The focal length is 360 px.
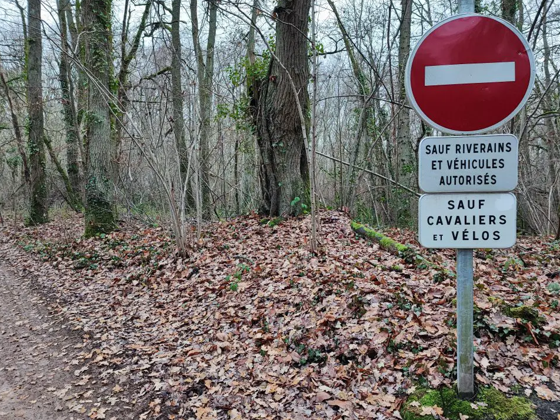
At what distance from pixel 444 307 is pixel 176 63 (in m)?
7.92

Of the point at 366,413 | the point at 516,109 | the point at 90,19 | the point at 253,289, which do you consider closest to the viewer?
the point at 516,109

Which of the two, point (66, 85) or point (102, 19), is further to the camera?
point (66, 85)

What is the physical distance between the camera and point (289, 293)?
16.1 feet

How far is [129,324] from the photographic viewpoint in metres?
5.41

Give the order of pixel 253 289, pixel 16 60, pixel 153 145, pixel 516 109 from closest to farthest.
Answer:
pixel 516 109, pixel 253 289, pixel 153 145, pixel 16 60

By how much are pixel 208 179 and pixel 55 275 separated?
4.45m

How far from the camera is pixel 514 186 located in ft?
7.09

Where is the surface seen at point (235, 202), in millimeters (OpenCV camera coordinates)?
(-1688, -297, 13423)

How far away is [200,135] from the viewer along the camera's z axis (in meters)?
7.67

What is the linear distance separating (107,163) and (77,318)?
609cm

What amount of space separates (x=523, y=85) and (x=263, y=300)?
3.90m

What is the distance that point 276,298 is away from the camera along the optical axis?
4927mm

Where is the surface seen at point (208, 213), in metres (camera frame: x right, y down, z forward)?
(-2.15, 0.10, 10.74)

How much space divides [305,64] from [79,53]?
709 centimetres

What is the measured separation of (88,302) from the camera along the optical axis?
647 cm

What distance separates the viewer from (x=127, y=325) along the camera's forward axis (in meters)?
5.37

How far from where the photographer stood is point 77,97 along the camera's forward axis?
16.2 metres

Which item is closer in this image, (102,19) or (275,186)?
(275,186)

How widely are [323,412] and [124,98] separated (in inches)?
485

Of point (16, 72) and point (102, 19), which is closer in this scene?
point (102, 19)

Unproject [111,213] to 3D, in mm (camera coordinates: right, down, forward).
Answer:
(-4949, 114, 10537)

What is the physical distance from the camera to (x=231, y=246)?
24.6 feet
